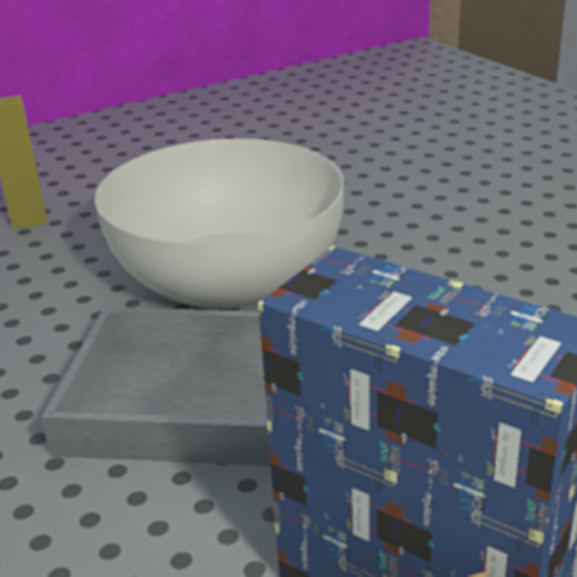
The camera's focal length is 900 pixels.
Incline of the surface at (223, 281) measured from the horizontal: 72°
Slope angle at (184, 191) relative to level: 66°
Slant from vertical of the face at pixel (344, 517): 0°
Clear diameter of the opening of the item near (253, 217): 172 millimeters
